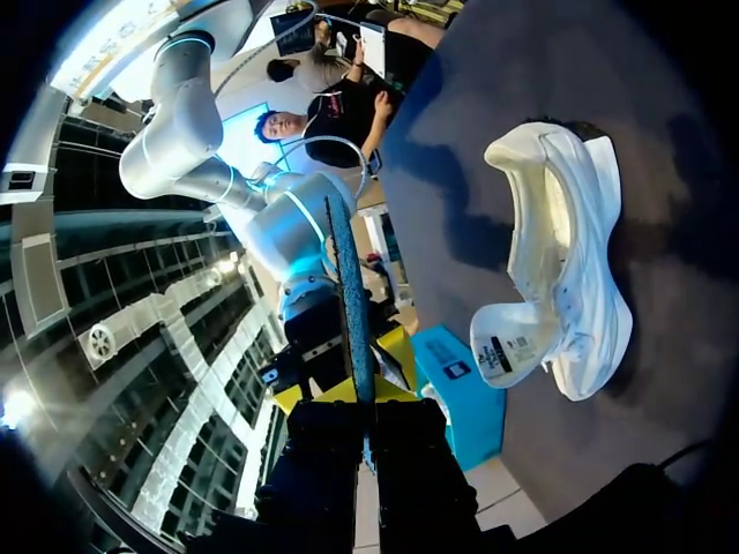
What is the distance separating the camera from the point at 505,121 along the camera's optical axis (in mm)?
224

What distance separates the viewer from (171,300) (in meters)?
3.490

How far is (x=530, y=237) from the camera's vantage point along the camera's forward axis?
0.183 m

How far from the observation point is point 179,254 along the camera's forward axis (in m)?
4.398

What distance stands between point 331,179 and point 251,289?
6.952 m

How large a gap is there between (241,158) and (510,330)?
5.961 ft

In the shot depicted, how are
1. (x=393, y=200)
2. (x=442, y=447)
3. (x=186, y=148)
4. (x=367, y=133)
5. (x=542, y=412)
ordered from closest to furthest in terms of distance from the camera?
(x=442, y=447)
(x=186, y=148)
(x=542, y=412)
(x=393, y=200)
(x=367, y=133)

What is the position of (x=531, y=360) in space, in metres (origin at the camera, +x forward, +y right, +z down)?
(0.152, 0.128, 0.061)

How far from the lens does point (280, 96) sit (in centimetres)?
156.5

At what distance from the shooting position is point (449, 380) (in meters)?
0.498

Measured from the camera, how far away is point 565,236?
0.584 ft

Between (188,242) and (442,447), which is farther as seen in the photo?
(188,242)

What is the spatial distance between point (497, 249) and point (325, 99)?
1220 millimetres

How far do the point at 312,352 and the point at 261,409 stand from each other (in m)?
6.523

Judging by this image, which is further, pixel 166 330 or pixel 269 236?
pixel 166 330

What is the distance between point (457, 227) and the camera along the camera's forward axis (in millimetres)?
472

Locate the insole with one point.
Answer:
(349, 290)

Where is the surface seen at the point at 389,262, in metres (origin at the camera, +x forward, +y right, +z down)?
(1.855, 0.169, -0.152)
